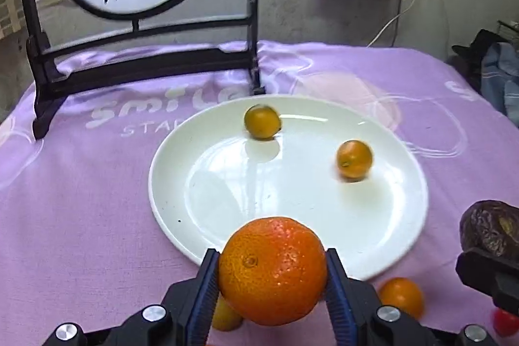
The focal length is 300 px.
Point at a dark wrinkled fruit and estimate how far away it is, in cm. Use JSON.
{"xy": [492, 227], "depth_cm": 10.5}
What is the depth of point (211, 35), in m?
0.96
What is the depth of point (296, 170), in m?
0.30
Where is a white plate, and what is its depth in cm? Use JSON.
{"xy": [213, 178], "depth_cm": 28.9}
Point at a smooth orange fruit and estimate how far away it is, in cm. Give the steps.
Pixel: (273, 262)
Opposite edges: (218, 271), (326, 271)
Apparent span = 326 − 218 = 108 px
True span ≈ 3.9 cm
Distance from the camera = focal length × true span / apparent span = 300 × 3.9 / 108 = 10.8 cm
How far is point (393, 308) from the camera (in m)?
0.08
